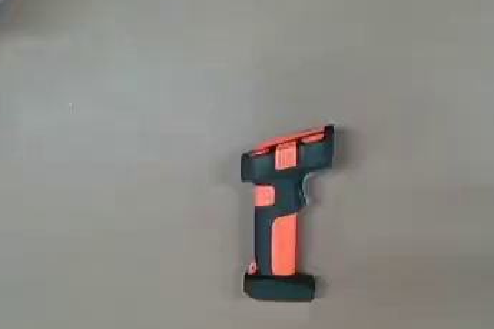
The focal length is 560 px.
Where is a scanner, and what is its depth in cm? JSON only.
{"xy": [282, 210], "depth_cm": 58.0}
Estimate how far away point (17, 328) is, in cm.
65.1
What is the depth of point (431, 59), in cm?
60.2
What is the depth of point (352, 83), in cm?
60.7
